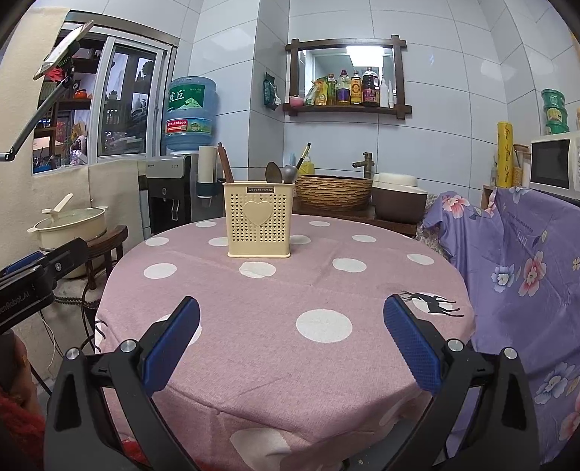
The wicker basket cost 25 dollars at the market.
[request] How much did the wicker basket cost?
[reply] 25 dollars
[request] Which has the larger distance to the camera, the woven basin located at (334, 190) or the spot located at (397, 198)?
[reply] Measured from the camera, the farther of the woven basin located at (334, 190) and the spot located at (397, 198) is the woven basin.
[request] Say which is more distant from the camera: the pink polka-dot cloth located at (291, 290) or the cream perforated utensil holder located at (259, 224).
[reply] Between the pink polka-dot cloth located at (291, 290) and the cream perforated utensil holder located at (259, 224), the object deeper in the scene is the cream perforated utensil holder.
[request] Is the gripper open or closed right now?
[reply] The gripper is open.
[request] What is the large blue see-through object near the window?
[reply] It is a large water bottle.
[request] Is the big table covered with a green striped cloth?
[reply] No, its cloth is pink with white dots.
